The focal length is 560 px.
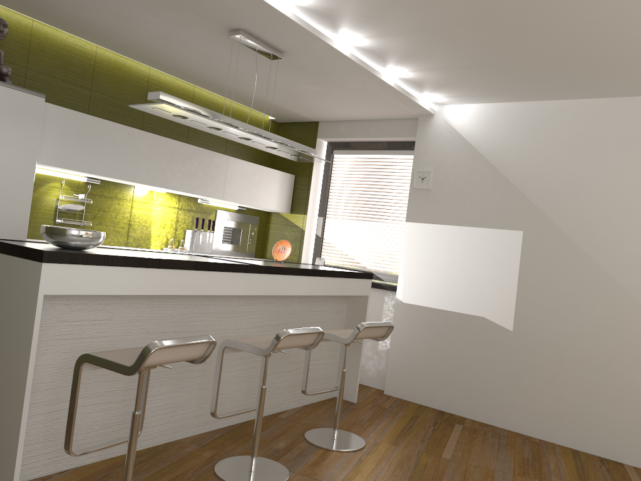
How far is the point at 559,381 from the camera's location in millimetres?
4397

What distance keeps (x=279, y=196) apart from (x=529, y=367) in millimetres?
3026

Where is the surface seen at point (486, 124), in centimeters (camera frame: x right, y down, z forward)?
(146, -103, 491)

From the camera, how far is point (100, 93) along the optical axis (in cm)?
456

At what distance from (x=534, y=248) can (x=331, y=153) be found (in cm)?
250

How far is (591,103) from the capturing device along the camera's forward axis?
443cm

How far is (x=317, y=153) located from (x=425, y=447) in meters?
2.37

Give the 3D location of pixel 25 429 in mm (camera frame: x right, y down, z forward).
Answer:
(-1302, 833, 2449)

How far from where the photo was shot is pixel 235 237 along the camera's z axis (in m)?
5.98

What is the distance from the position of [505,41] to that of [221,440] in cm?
312

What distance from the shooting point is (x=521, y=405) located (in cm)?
455

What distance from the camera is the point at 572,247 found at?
4424 millimetres

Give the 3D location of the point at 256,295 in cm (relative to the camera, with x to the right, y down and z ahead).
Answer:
(-45, 39, 393)

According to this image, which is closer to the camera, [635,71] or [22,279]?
[22,279]

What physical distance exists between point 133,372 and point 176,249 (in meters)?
3.06

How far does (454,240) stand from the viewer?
4990mm

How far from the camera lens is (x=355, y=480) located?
3184 mm

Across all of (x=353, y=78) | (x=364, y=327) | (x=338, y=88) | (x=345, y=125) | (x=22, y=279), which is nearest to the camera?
(x=22, y=279)

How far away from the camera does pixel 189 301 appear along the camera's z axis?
3427 millimetres

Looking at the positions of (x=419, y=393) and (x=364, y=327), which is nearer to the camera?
(x=364, y=327)

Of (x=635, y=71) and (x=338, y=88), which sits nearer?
(x=635, y=71)

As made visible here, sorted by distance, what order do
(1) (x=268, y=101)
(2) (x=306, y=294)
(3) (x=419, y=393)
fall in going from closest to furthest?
1. (2) (x=306, y=294)
2. (3) (x=419, y=393)
3. (1) (x=268, y=101)

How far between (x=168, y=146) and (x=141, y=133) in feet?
0.96
